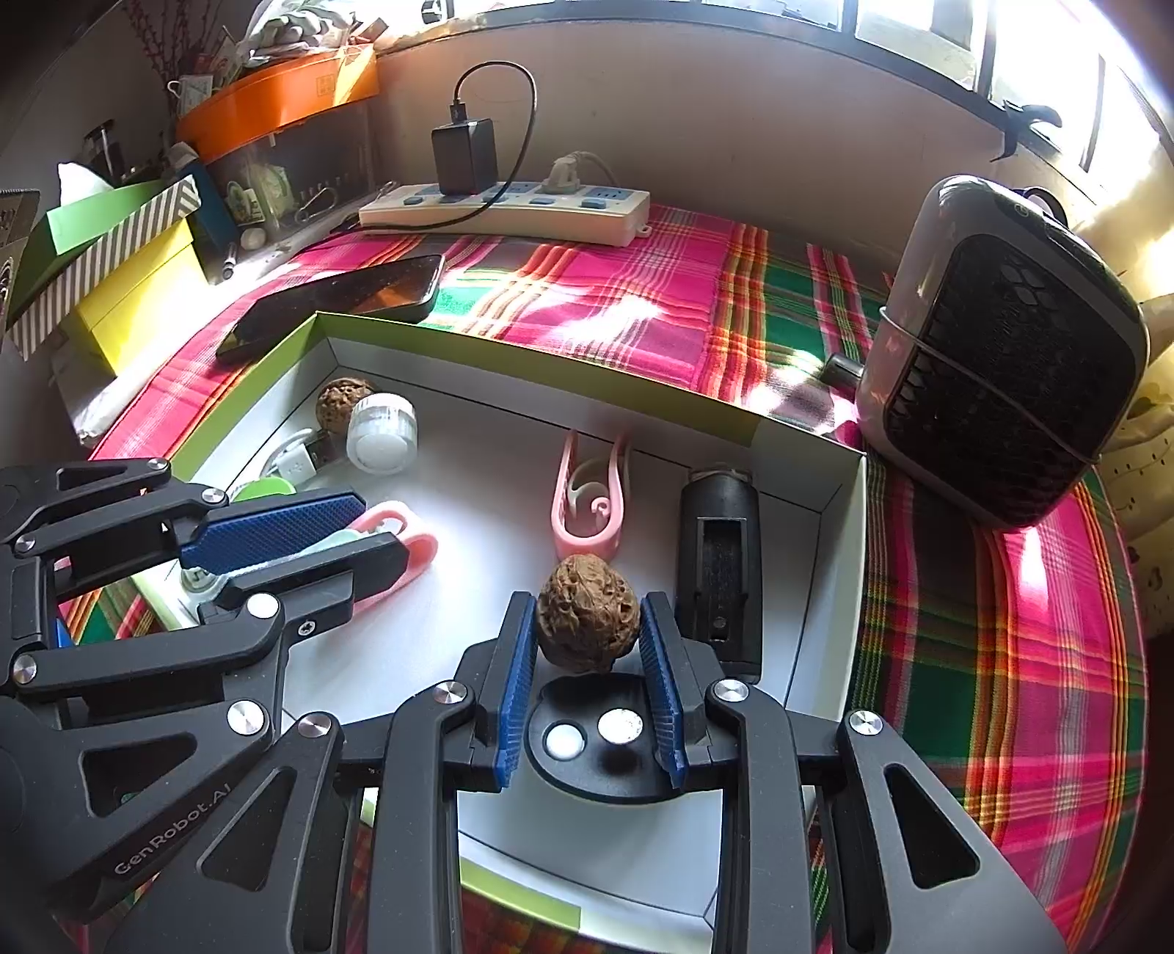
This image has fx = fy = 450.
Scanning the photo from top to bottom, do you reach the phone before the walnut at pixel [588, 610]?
Yes.
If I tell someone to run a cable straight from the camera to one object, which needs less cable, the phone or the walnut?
The walnut.
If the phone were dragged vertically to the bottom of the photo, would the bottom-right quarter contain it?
No.
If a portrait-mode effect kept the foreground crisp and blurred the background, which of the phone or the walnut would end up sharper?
The walnut.
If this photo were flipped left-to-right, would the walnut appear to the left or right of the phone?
Left.
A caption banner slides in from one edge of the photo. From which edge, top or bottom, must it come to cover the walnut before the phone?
Bottom.
